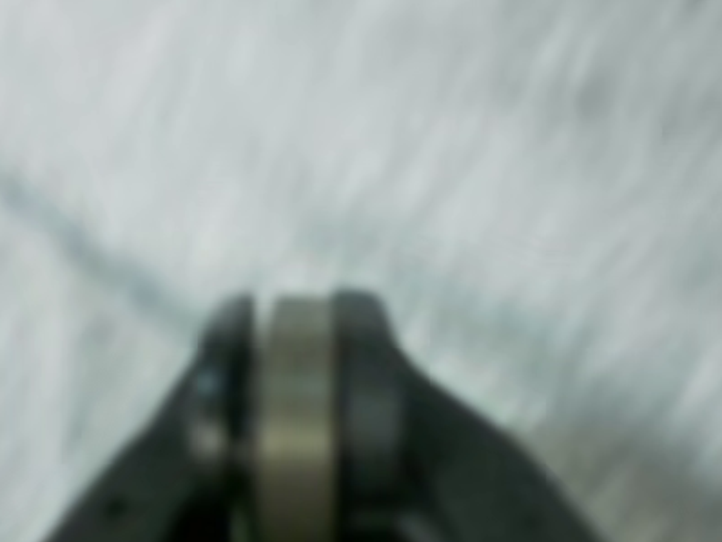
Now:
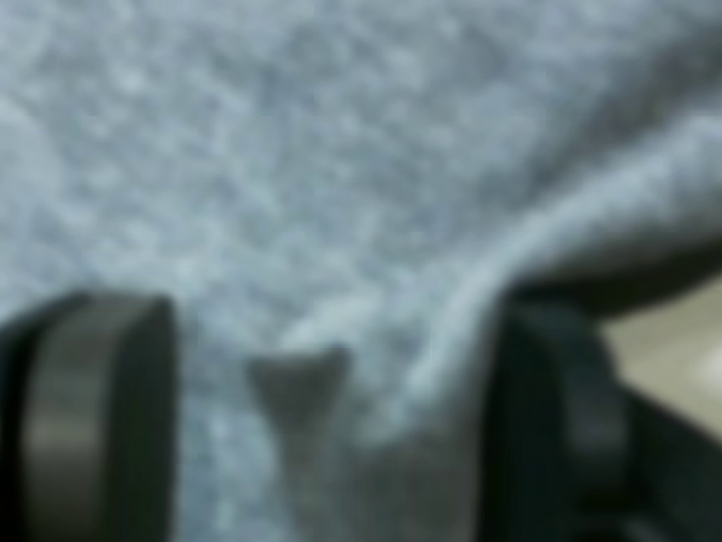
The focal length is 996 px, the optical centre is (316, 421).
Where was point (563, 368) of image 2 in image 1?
on the gripper
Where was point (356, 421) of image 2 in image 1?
out of view
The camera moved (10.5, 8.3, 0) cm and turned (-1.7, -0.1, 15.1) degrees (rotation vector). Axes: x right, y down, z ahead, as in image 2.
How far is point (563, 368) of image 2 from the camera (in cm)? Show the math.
In image 1: it moves with the camera, so can't triangulate
Estimated depth ≈ 8.7 cm
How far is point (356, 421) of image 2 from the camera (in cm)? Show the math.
In image 1: out of view, so can't triangulate
Estimated depth ≈ 11.9 cm
